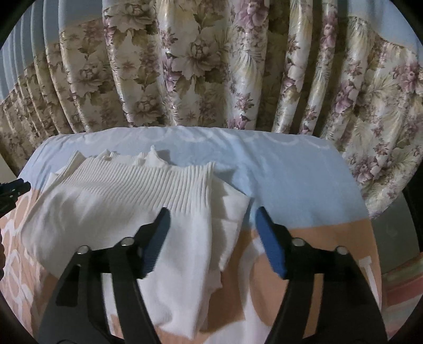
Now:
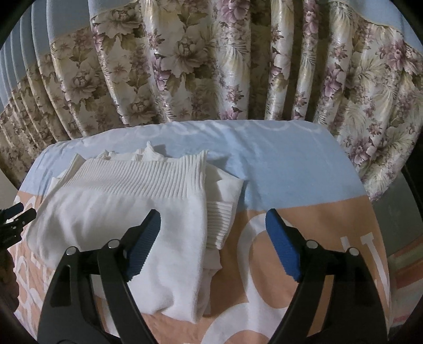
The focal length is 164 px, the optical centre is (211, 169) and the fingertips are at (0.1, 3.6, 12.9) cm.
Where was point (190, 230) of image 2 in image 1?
[192, 249]
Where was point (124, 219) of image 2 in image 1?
[124, 228]
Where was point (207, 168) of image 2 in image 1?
[213, 182]
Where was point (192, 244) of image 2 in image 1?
[194, 264]
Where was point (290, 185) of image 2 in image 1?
[295, 205]
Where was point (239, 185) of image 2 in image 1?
[245, 203]
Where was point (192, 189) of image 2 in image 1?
[197, 204]
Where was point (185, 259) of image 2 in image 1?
[186, 278]
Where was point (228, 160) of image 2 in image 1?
[235, 174]
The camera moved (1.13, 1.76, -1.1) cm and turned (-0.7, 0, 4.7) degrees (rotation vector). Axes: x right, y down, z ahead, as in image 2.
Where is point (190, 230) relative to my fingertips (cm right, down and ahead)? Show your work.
In image 1: (192, 249)
Lens distortion: too large to triangulate
Estimated depth ≈ 17.7 cm
Right of the camera ≈ -2.5 cm
Down from the camera ≈ 7.0 cm
From the fingertips = (right, down, depth) - fingertips = (-2.5, 7.0, 17.7) - (0.1, 3.6, 12.9) = (-2.6, 3.4, 4.8) cm
Would the fingertips close on that exact spot? no
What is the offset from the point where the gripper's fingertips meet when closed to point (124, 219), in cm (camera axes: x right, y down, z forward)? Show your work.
In image 1: (124, 228)
Lens distortion: too large to triangulate
Estimated depth ≈ 21.0 cm
Right of the camera ≈ -12.9 cm
Down from the camera ≈ 7.5 cm
From the fingertips = (right, down, depth) - fingertips = (-12.9, 7.5, 21.0) - (0.1, 3.6, 12.9) = (-13.0, 3.9, 8.1) cm
Would the fingertips close on that exact spot? no
